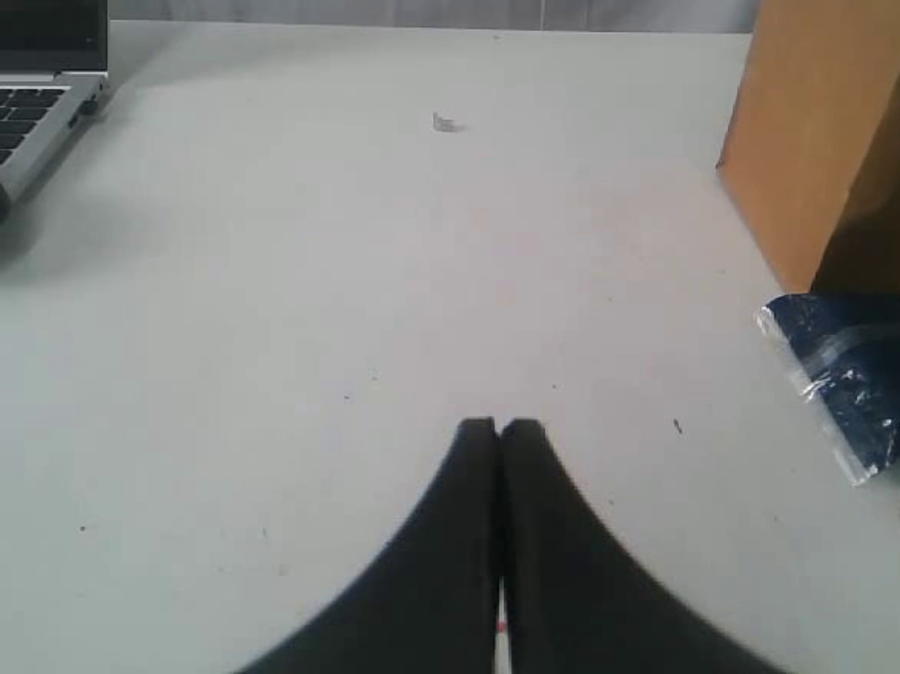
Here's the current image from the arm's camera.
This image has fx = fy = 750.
Per the end effector's camera, does it need to go up or down to point at the bag located at (x=862, y=108)?

Up.

15 cm forward along the gripper axis — would that still leave it short of the bag located at (x=862, y=108)?

Yes.

Would you need to slide right to line up with the bag located at (x=862, y=108)?

Yes.

